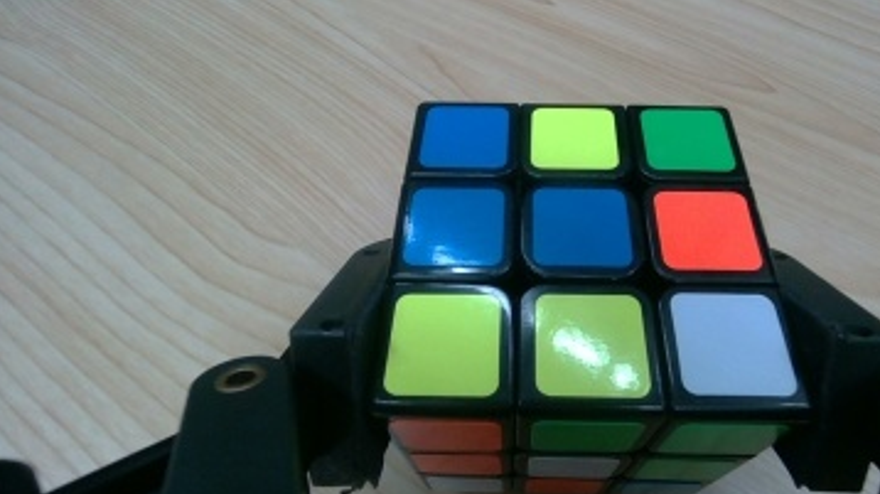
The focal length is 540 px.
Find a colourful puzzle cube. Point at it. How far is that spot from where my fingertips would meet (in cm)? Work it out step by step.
Where the fingertips would meet: at (555, 283), depth ≈ 11.2 cm
Colourful puzzle cube: at (588, 372), depth ≈ 6.8 cm
Forward = object depth − fingertip depth = 6.8 − 11.2 = -4.4 cm
Right of the fingertips ≈ 0.1 cm
Down from the fingertips ≈ 0.9 cm
Total distance = √(forward² + right² + down²) = √((-4.4)² + 0.1² + 0.9²) = 4.5 cm
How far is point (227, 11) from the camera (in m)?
0.223
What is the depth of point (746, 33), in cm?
22.1
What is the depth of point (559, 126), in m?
0.092
